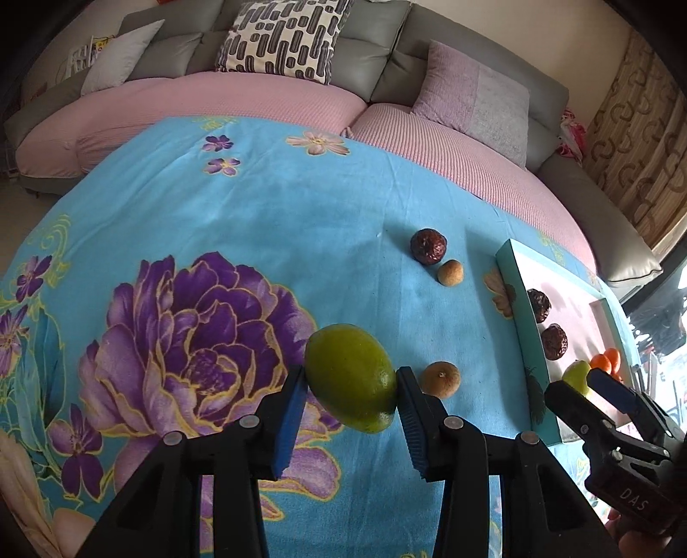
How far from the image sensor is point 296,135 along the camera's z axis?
305 mm

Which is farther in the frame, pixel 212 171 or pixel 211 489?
pixel 212 171

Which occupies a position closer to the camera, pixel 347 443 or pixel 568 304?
pixel 347 443

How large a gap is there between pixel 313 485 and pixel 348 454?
1.05 inches

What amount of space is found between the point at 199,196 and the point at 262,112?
298 millimetres

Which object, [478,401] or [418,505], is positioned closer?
[418,505]

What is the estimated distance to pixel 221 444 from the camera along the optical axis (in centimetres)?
6.4

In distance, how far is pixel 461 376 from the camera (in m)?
0.175

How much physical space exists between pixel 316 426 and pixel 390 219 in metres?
0.203

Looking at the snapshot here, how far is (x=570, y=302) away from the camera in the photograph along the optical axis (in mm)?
288

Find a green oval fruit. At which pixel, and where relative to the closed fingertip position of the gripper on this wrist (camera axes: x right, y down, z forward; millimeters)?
(344, 365), offset (-1, -10, -29)

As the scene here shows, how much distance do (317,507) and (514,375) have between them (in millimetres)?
185

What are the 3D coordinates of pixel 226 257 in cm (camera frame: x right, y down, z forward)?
(-8.8, -3.3, 17.4)

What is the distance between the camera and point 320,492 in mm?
112

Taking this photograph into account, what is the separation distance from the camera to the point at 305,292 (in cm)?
17.8

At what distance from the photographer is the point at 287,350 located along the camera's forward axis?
0.151 metres

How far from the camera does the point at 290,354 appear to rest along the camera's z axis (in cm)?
15.0

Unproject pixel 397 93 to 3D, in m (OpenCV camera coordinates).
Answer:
(0.166, -0.705, 0.672)
